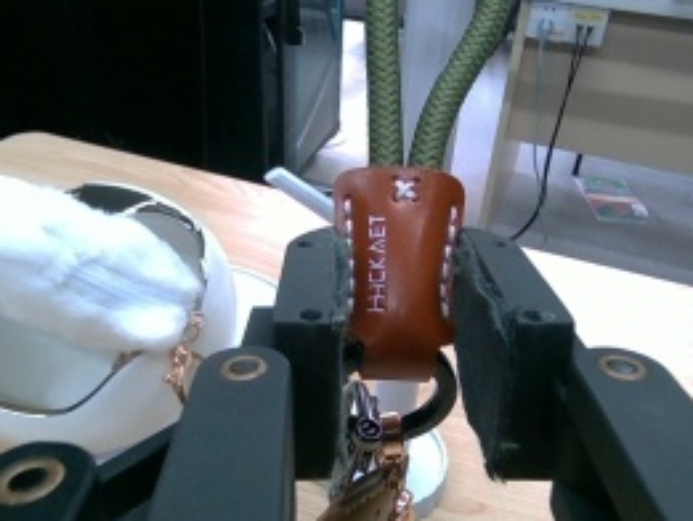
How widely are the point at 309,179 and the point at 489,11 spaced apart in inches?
70.25

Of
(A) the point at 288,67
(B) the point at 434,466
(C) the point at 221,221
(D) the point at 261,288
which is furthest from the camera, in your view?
(A) the point at 288,67

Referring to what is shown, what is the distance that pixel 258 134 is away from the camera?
154.3 cm

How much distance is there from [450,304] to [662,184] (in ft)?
7.24

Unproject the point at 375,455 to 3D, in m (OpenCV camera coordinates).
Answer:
(0.005, 0.032, 0.094)

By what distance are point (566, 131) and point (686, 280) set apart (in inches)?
21.52

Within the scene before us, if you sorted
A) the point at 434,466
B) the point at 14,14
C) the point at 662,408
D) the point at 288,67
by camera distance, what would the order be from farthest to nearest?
the point at 288,67 → the point at 14,14 → the point at 434,466 → the point at 662,408

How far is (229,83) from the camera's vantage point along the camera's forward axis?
1393 millimetres

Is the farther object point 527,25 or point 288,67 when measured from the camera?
point 288,67

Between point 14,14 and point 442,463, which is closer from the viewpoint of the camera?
point 442,463

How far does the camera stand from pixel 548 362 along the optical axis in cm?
7.6

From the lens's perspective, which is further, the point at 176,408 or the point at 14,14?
the point at 14,14

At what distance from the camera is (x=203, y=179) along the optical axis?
54.9cm

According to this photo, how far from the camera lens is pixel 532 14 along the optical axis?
1284 mm

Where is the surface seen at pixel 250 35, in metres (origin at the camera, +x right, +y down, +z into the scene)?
(-0.230, -0.542, 1.379)

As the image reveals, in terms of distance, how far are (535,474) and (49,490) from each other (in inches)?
2.42

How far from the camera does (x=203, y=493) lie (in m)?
0.05

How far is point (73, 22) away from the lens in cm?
122.5

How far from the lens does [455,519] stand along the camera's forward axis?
0.905ft

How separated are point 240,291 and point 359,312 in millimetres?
304

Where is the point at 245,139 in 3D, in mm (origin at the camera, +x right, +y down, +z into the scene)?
(-265, -319, 1518)

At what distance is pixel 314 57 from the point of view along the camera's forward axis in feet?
5.65

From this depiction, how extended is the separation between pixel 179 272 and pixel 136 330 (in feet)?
0.10
